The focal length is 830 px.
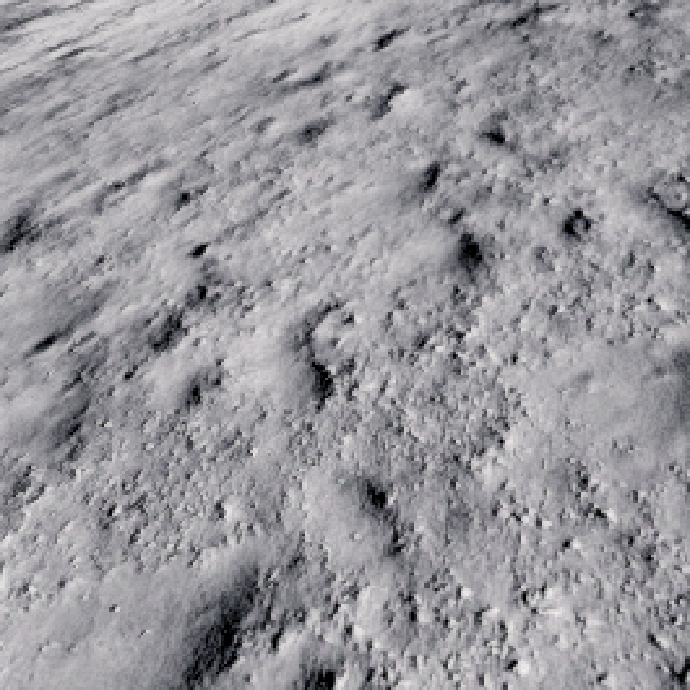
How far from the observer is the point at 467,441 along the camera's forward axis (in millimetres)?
6640

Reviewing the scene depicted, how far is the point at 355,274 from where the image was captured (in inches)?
337

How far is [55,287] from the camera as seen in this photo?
29.8 feet

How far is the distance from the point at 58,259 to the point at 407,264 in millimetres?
4117

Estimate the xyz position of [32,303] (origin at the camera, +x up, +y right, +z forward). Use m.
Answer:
(0.49, -3.38, 8.91)

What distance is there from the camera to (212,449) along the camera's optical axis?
22.6 feet

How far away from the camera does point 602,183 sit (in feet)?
30.7

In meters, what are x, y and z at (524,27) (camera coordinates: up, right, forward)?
(5.54, 3.13, 13.87)

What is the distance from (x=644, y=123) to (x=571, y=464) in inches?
228

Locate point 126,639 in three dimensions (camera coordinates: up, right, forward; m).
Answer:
(-1.78, -1.40, 5.71)

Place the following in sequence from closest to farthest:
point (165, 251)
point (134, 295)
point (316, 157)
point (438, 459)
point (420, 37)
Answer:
point (438, 459) → point (134, 295) → point (165, 251) → point (316, 157) → point (420, 37)

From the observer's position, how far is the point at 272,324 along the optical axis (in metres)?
8.09

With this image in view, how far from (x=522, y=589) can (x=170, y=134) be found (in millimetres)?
8832

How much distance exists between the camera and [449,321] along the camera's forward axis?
778cm

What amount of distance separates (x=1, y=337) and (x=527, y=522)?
17.9ft

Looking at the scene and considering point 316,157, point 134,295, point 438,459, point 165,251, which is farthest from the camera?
point 316,157

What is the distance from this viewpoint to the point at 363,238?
909 centimetres

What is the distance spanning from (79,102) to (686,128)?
9767 millimetres

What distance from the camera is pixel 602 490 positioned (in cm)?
614

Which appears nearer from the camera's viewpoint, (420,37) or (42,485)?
(42,485)

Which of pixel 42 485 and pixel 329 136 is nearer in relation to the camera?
pixel 42 485

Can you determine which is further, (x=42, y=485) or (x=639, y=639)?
(x=42, y=485)

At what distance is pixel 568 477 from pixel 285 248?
4115mm
